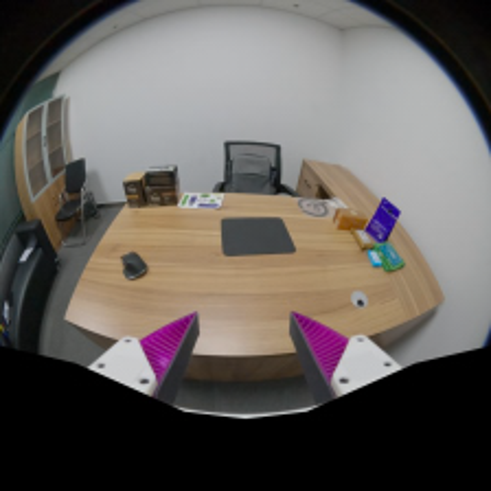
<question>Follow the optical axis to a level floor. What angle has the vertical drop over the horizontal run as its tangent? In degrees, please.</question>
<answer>43</answer>
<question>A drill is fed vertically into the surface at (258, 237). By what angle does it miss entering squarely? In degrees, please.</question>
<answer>0</answer>
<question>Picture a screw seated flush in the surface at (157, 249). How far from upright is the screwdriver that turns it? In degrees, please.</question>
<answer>0</answer>
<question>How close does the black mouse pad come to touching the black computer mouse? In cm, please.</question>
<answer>25</answer>
